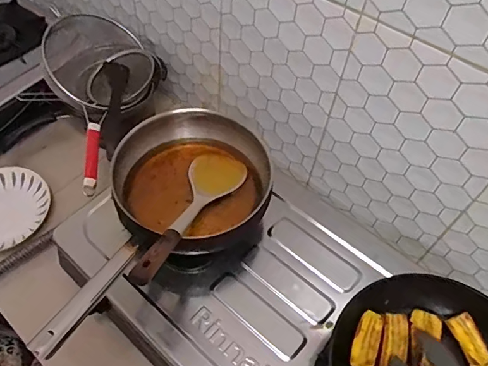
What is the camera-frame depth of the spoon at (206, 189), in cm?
62.7
